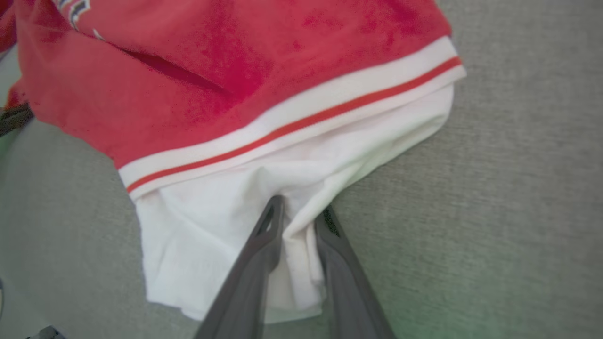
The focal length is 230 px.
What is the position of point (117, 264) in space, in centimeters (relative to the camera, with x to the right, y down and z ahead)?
(-9.4, 5.0, 11.8)

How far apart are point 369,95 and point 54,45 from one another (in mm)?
195

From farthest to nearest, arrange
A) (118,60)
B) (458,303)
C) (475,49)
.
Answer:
1. (118,60)
2. (475,49)
3. (458,303)

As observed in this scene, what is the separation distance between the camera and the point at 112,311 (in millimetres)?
113

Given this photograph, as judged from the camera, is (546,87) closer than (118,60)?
Yes

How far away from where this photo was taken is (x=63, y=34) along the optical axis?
14.3cm

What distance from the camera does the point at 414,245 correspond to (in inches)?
3.24

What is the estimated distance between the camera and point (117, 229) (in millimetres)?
124

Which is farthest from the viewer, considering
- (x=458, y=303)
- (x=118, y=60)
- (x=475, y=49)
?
(x=118, y=60)

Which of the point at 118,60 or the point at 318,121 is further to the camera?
the point at 118,60

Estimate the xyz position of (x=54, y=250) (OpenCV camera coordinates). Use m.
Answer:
(-0.148, 0.050, 0.135)

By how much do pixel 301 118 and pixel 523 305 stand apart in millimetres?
95

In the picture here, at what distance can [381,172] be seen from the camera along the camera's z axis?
0.304ft

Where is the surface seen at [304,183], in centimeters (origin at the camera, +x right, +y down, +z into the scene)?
(0.2, 0.6, 9.4)

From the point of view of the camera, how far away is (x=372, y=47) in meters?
0.085

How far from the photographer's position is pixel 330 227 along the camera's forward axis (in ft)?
0.263

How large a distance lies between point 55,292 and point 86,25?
15.6cm

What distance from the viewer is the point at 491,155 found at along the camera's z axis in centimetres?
8.4

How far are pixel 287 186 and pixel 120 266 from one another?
99mm

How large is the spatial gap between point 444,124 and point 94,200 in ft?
0.608

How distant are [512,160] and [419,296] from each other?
59 mm

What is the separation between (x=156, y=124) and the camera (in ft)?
0.374

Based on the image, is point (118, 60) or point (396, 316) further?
point (118, 60)
